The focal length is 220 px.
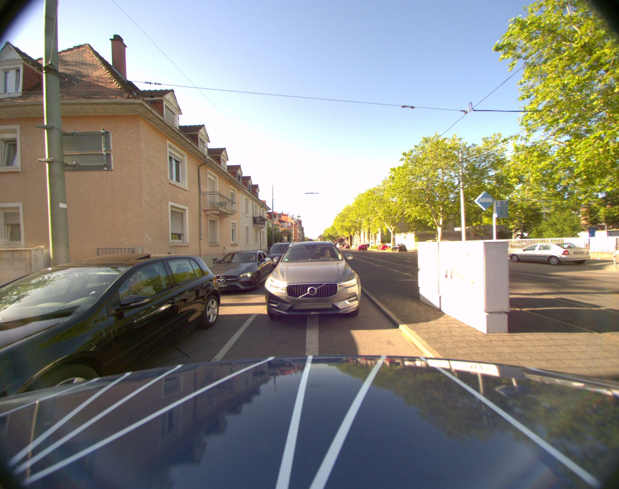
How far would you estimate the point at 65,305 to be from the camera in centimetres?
310

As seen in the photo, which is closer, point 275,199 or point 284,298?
point 284,298

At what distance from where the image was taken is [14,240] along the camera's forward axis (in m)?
9.71

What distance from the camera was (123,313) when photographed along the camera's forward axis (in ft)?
7.80

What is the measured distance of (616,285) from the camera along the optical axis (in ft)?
23.3

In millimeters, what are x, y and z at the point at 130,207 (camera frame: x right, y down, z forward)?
(-7603, -1676, 9189)

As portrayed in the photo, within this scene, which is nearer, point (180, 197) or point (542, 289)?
point (542, 289)

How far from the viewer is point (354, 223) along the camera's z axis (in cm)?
7165

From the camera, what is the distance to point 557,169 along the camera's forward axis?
41.7ft

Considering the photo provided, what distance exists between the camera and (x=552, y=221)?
842 inches

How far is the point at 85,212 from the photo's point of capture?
30.2 ft

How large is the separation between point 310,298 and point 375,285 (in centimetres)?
498

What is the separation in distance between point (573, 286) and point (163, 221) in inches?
640

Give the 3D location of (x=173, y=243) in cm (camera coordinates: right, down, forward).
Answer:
(-741, -20, 1173)

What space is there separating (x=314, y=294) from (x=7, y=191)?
47.1 feet

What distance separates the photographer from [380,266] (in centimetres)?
1404

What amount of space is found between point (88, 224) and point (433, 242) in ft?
135

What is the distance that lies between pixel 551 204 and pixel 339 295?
5428cm

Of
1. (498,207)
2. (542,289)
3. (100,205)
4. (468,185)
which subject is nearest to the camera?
(542,289)

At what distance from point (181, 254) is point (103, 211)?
377cm

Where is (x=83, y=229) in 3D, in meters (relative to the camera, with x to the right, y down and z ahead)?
(-9.66, -0.73, 9.23)

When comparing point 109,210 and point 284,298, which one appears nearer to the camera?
point 284,298

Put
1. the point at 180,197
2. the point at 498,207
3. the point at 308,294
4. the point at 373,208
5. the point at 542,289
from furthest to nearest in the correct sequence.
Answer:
the point at 373,208 → the point at 498,207 → the point at 180,197 → the point at 542,289 → the point at 308,294
